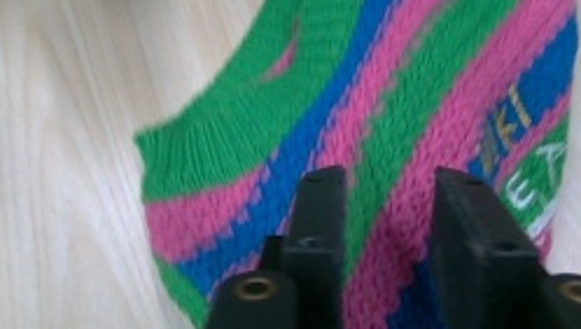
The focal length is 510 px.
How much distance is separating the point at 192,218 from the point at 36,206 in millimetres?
66

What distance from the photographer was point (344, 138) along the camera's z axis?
0.130 m

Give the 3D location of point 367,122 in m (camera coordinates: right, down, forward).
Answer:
(0.020, -0.011, 0.129)

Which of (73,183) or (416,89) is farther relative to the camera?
(73,183)

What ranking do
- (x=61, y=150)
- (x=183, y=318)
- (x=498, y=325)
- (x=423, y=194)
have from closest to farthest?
(x=498, y=325)
(x=423, y=194)
(x=183, y=318)
(x=61, y=150)

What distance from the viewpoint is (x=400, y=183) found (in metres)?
0.117

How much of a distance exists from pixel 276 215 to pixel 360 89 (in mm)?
41

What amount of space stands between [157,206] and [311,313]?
86 millimetres

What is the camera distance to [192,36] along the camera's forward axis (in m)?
0.189

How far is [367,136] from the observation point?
0.126 meters

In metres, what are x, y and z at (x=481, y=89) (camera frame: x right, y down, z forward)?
(0.051, -0.020, 0.131)

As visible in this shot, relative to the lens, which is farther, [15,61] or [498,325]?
[15,61]

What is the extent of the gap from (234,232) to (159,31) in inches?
3.72

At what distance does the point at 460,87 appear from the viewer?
129mm

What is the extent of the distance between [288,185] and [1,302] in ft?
0.335

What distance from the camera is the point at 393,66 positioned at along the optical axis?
0.140 metres

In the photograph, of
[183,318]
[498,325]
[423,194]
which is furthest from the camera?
[183,318]

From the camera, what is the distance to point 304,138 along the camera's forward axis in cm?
13.8

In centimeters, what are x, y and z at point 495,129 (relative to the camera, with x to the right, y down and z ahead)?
(5.5, -0.9, 13.1)

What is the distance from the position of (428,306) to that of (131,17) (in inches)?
5.94

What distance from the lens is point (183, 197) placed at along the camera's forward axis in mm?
146

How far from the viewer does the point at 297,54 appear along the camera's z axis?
165 mm

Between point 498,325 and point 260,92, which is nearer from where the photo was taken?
point 498,325
